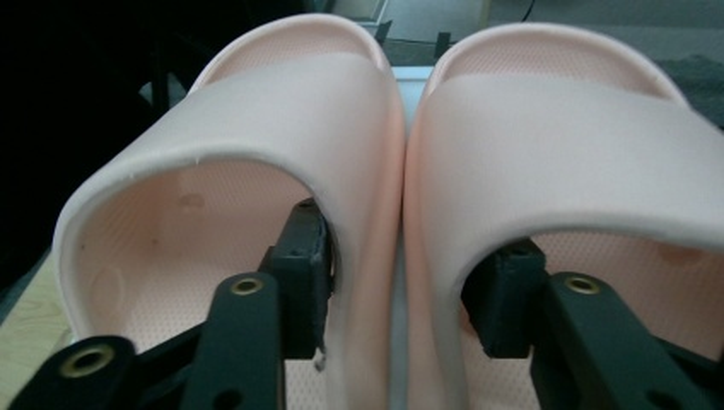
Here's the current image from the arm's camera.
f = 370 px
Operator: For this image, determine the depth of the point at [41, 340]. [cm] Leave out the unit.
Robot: 34.1
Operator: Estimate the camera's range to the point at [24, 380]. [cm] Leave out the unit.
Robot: 32.4
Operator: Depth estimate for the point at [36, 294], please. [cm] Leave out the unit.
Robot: 36.7
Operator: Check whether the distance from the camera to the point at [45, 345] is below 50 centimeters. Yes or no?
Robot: Yes.
